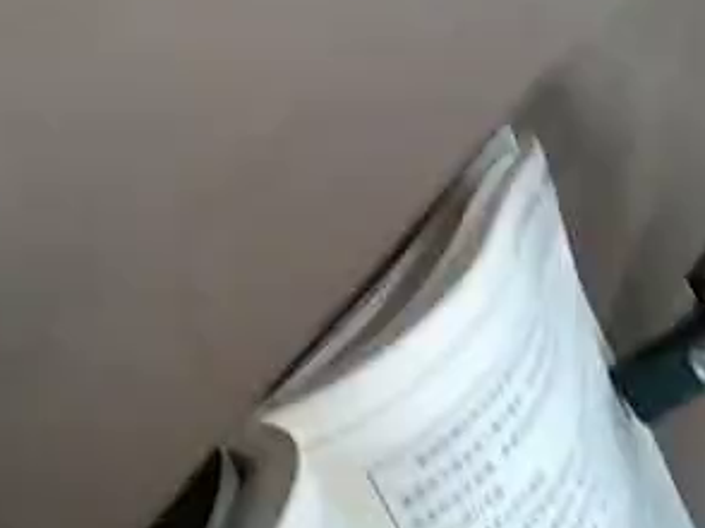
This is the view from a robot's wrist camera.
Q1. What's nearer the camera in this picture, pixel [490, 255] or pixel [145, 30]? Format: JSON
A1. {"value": "pixel [145, 30]"}

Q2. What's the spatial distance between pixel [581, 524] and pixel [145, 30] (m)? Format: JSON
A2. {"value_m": 0.17}

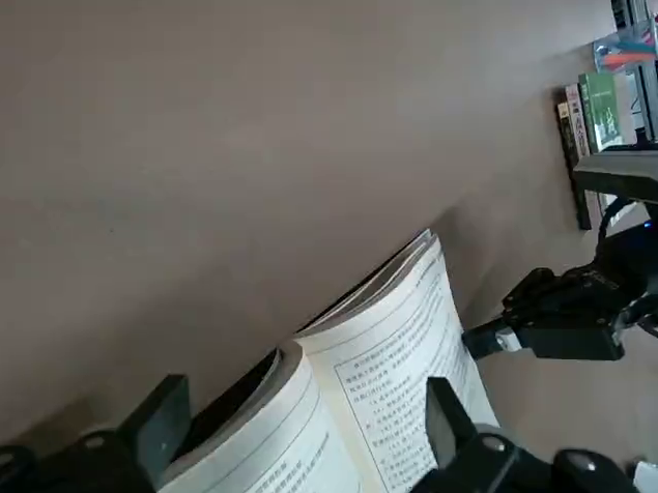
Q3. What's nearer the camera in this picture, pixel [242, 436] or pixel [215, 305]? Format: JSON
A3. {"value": "pixel [242, 436]"}

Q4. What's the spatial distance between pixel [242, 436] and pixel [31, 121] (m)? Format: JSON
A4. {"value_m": 0.15}

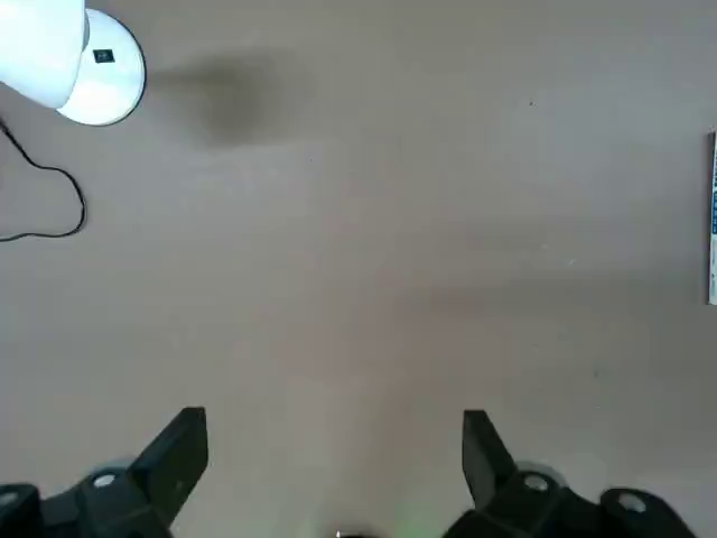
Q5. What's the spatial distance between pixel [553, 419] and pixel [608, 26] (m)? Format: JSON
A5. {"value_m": 0.55}

